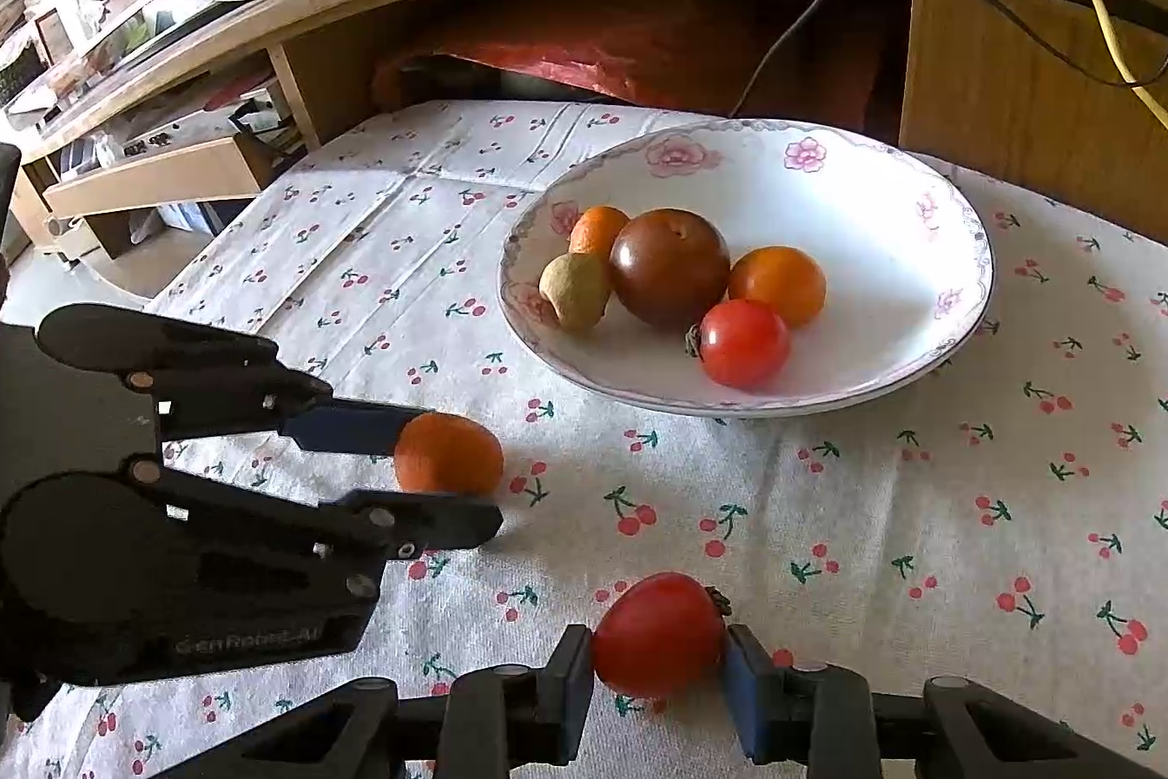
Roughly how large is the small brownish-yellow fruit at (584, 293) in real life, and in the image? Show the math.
True size ≈ 2.3 cm
Endpoints: (542, 293), (610, 293)
Size in pixels = 610 − 542 = 68 px
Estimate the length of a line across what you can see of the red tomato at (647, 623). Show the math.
True size ≈ 2.5 cm
Endpoints: (627, 590), (686, 685)
Size in pixels = √((686 − 627)² + (685 − 590)²) = 112 px
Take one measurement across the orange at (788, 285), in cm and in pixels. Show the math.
True size ≈ 3.3 cm
Endpoints: (738, 260), (823, 303)
Size in pixels = √((823 − 738)² + (303 − 260)²) = 95 px
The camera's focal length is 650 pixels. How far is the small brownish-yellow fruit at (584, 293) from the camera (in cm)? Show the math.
Distance = focal length × true size / size in pixels = 650 × 2.3 / 68 = 22.0 cm
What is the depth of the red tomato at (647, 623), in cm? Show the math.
Distance = focal length × true size / size in pixels = 650 × 2.5 / 112 = 14.5 cm
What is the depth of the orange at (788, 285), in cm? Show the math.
Distance = focal length × true size / size in pixels = 650 × 3.3 / 95 = 22.6 cm
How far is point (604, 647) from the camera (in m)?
0.14
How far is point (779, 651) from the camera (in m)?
0.17
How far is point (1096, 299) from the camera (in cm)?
22.0
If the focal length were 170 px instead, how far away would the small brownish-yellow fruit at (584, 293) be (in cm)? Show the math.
Distance = focal length × true size / size in pixels = 170 × 2.3 / 68 = 5.7 cm
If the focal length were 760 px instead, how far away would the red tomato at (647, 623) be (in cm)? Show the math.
Distance = focal length × true size / size in pixels = 760 × 2.5 / 112 = 17.0 cm
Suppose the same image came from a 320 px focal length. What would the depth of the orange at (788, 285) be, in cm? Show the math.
Distance = focal length × true size / size in pixels = 320 × 3.3 / 95 = 11.1 cm
